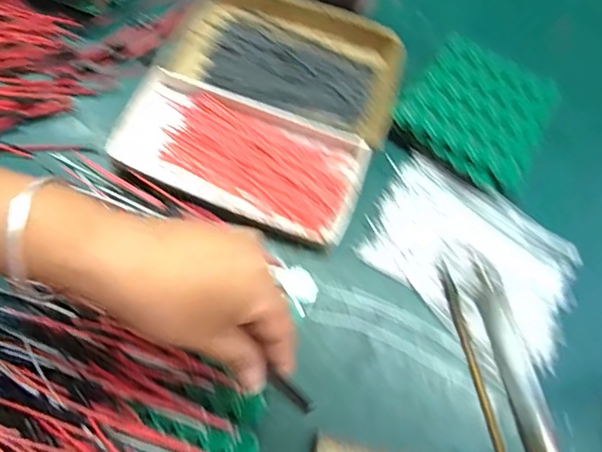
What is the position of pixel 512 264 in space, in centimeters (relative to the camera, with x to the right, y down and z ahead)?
(16.2, 2.8, 40.3)

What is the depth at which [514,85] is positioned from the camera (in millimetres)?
430

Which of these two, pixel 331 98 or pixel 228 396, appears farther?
pixel 331 98

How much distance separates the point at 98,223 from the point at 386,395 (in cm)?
23.6

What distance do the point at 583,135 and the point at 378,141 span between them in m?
0.202

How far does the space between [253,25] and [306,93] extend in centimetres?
9.0

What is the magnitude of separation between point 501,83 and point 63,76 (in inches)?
14.79

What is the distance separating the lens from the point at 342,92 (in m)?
0.430

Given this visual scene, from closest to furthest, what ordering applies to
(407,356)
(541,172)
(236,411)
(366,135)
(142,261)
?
(142,261) → (236,411) → (407,356) → (366,135) → (541,172)

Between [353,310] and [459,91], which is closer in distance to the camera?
[353,310]

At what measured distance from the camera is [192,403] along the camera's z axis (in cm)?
33.2

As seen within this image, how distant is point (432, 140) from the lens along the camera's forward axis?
16.05 inches

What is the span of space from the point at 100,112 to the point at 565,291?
399 millimetres

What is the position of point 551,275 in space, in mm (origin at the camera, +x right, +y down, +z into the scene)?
(190, 36, 403)

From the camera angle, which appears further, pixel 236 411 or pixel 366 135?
pixel 366 135

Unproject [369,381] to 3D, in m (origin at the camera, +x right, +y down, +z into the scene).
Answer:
(0.047, 0.108, 0.361)

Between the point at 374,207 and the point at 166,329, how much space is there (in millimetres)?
220

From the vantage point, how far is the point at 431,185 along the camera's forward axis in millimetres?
420

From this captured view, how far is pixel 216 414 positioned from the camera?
333mm

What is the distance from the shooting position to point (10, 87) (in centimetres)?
39.4

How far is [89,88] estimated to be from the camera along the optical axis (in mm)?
411

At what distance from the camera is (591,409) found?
38.1cm

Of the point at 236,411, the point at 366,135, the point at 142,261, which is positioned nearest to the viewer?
the point at 142,261
